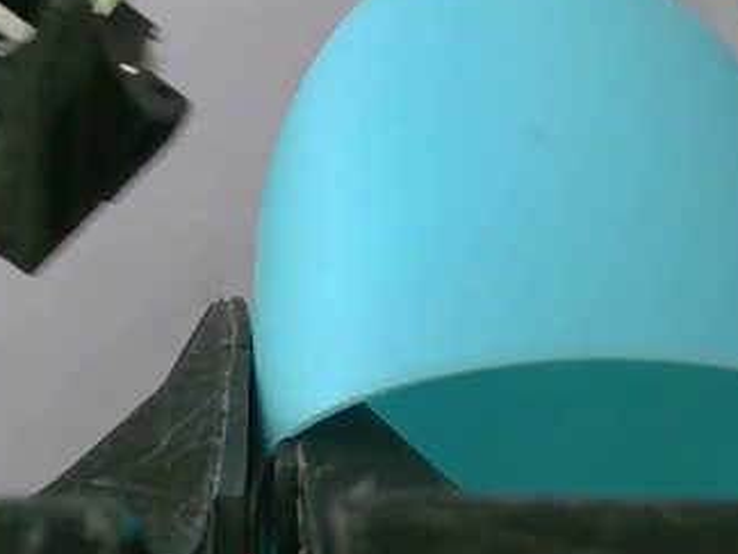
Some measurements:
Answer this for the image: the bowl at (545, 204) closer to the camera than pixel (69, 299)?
Yep.
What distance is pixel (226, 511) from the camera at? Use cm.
About 7.8 cm from the camera.
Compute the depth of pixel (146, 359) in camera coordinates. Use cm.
Looks like 78.7 cm.
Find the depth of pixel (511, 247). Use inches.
Close to 3.9 in.
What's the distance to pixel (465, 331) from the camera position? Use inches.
Approximately 3.7 in.
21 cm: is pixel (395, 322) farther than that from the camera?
Nope.
